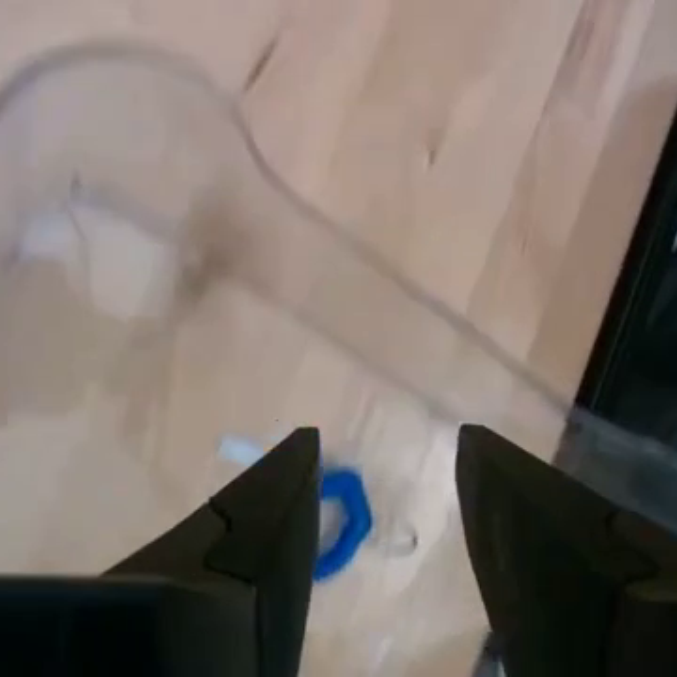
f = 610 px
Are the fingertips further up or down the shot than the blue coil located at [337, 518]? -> Up.
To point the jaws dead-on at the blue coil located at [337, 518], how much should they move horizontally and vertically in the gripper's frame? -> Left by 0 mm, down by 108 mm.
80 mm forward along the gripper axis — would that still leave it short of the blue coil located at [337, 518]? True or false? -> True.
